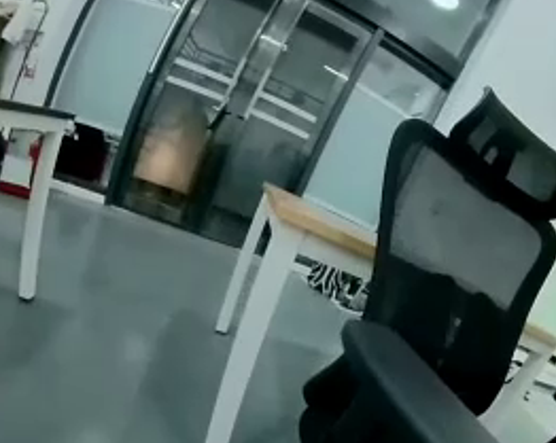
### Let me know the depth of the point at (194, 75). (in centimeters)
Looks like 303.0 centimeters.

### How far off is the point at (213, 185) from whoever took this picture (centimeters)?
316.6 centimeters from the camera.

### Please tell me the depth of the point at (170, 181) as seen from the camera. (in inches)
Looks like 123.7 inches.

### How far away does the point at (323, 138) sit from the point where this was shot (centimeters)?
The depth is 314.9 centimeters.

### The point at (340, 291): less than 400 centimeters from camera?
yes

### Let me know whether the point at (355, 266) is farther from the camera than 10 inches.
yes

